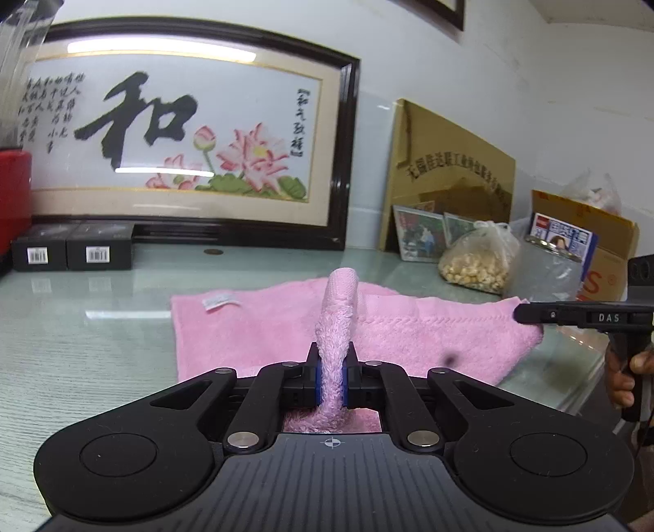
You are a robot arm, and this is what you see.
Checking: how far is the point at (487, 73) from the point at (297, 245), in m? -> approx. 0.838 metres
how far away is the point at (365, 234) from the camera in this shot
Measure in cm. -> approx. 75.0 centimetres
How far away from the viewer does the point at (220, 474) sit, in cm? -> approx. 4.8 centimetres
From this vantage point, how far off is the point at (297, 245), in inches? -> approx. 23.4 inches
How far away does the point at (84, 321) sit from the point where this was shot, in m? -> approx. 0.221 metres
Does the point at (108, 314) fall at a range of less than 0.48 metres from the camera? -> yes
